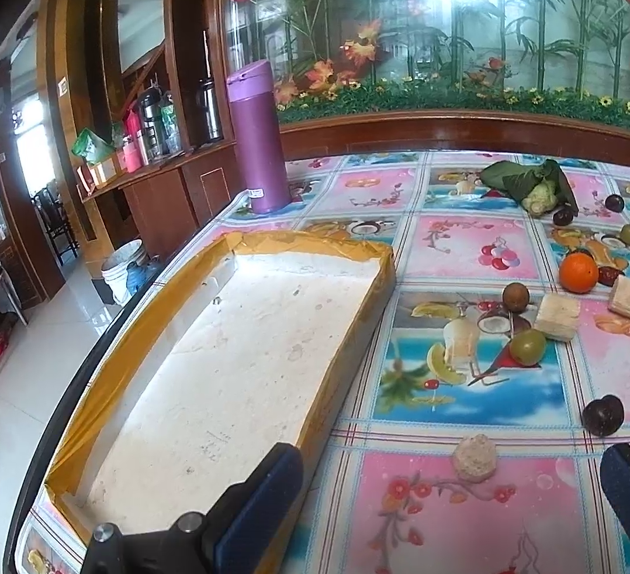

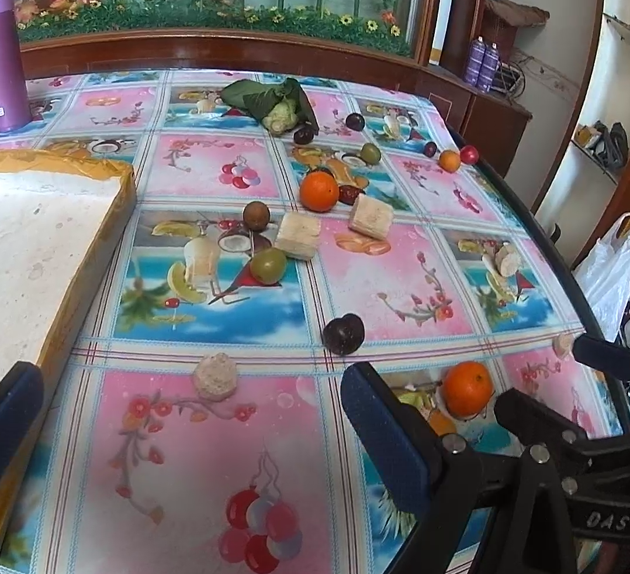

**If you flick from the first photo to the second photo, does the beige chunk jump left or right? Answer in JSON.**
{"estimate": "left"}

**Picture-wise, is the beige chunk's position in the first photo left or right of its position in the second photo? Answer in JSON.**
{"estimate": "right"}

